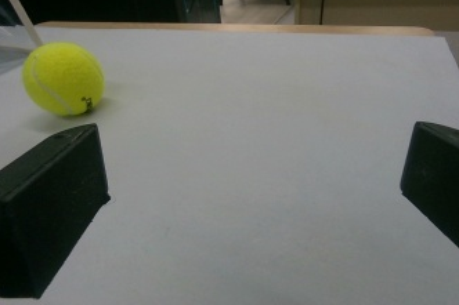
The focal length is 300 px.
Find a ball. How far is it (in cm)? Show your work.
Position in the image: (65, 77)
Endpoints: (59, 41), (66, 114)
Size in the image = sqrt((66 - 59)**2 + (114 - 41)**2) = 73 px
True size ~ 6.3 cm
Distance from the camera = focal length * true size / size in the image = 300 * 6.3 / 73 = 25.9 cm
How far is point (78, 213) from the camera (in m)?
0.075
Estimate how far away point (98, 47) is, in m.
0.448
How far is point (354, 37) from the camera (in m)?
0.365
